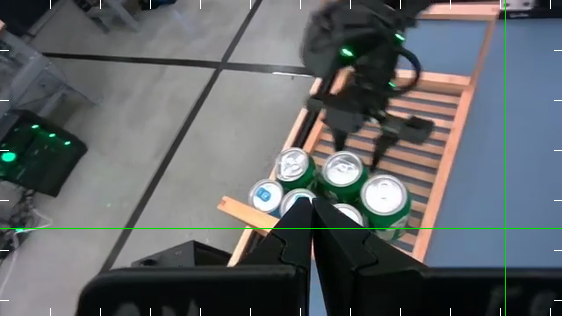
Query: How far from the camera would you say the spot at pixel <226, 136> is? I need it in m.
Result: The depth is 1.80 meters.
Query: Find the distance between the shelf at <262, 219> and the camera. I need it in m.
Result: It's roughly 0.35 meters from the lens.
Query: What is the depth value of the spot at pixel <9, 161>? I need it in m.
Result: Roughly 1.96 meters.
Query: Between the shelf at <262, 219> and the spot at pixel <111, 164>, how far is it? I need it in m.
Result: It comes to 2.12 meters.
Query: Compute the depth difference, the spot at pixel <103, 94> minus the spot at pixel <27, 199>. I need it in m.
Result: Around 0.41 meters deeper.
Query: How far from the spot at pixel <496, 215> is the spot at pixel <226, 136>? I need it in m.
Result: Roughly 1.56 meters.
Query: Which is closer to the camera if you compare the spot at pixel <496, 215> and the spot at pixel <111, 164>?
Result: Should be the spot at pixel <496, 215>.
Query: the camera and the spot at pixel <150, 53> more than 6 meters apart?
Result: no
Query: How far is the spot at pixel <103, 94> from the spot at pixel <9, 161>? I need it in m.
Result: Best guess: 0.92 meters.
